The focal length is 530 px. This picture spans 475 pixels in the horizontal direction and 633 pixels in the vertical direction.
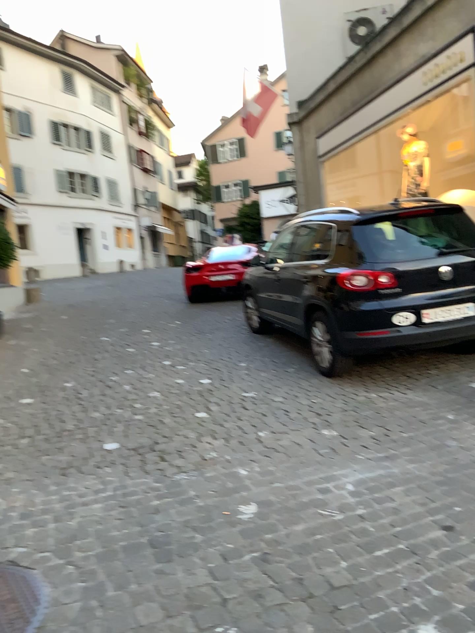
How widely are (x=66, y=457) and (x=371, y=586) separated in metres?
2.21

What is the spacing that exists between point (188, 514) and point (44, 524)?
2.37 feet

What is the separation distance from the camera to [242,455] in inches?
135

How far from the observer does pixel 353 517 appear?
2594 mm

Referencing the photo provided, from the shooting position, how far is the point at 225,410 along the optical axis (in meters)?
4.41

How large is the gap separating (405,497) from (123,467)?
169 centimetres

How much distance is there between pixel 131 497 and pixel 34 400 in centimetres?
244

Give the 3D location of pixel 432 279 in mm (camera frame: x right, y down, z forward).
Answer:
(1763, -270, 4723)

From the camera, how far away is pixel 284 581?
2.12 meters

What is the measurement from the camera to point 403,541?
2.37 m

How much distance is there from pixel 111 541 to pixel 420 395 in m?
2.91

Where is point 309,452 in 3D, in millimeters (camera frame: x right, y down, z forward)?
(473, 928, 3418)

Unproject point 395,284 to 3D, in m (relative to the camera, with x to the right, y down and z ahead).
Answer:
(1.41, -0.22, 4.65)

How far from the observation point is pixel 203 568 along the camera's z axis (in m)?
2.22

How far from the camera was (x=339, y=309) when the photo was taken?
4.82 metres

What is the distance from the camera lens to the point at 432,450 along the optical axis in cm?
333

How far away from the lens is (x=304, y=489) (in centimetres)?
291

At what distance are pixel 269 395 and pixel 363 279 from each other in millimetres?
1347
